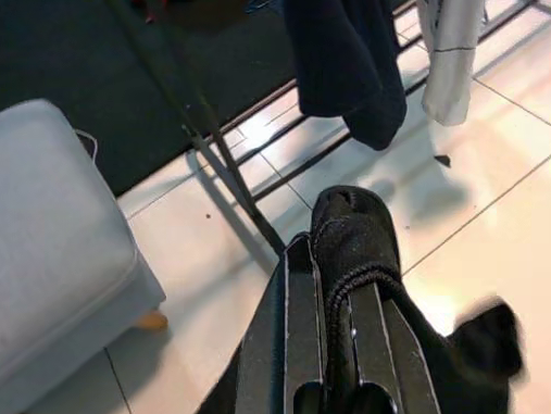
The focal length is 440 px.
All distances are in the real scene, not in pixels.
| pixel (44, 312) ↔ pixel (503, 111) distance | 103.7 centimeters |
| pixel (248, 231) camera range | 101.7 centimeters |
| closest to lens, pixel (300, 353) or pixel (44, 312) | Pixel (300, 353) |
